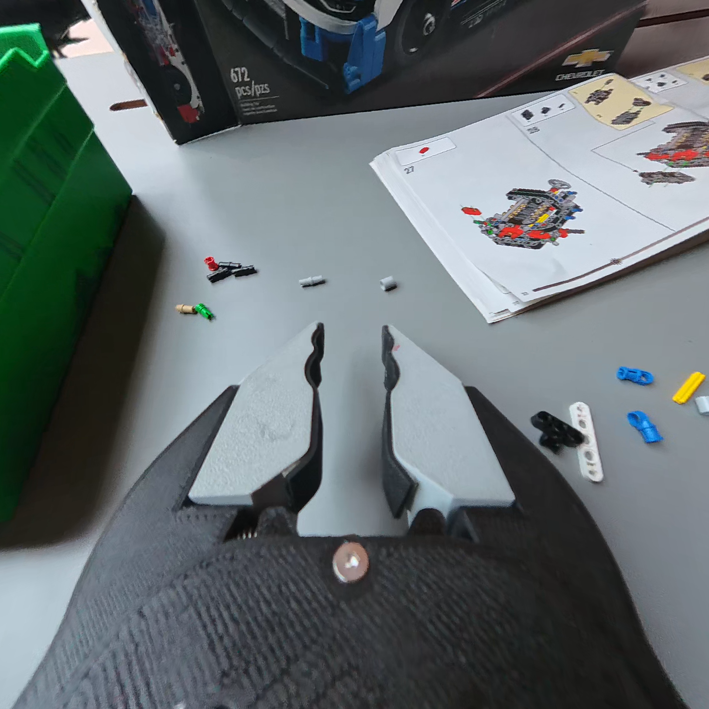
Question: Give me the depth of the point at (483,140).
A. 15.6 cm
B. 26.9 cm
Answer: B

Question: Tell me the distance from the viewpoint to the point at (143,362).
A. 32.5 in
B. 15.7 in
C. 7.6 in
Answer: C

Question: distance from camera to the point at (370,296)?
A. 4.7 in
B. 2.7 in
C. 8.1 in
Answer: C

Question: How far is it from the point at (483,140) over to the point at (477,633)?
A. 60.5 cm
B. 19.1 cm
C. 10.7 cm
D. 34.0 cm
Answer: D

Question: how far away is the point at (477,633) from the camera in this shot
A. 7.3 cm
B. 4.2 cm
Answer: B

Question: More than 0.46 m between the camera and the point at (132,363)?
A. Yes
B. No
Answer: B

